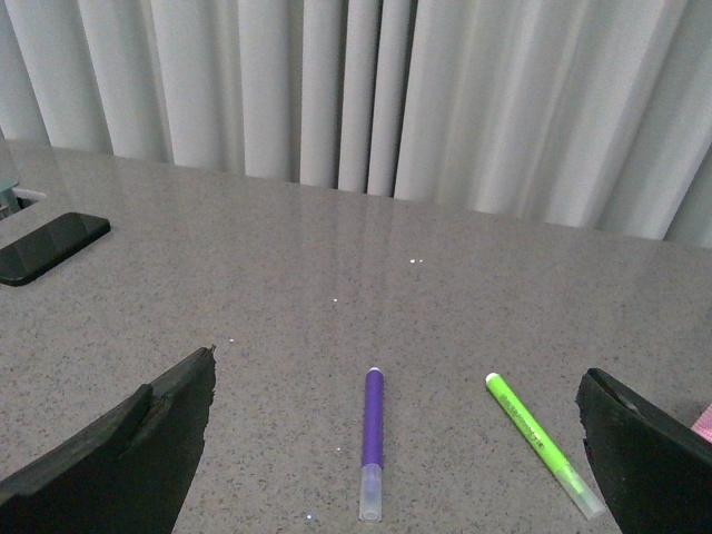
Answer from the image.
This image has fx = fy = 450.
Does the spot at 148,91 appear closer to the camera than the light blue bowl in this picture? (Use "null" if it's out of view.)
null
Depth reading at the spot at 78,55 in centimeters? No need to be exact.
75 cm
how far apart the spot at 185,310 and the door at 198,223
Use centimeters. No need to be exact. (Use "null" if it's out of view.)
null
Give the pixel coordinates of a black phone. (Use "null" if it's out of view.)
50,244
